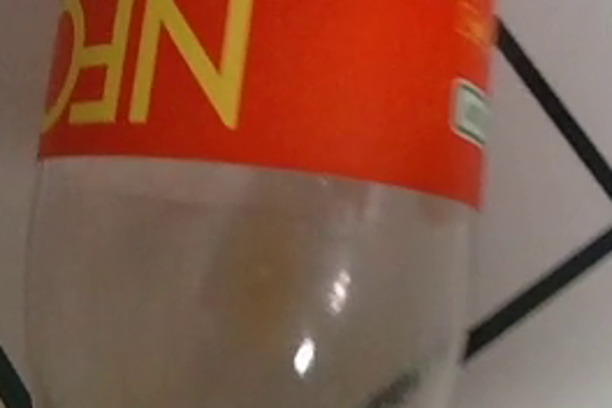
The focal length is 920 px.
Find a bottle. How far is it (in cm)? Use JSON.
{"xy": [258, 195], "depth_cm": 9.6}
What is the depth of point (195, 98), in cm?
9.6
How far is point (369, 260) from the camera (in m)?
0.10
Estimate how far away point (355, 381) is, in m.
0.10
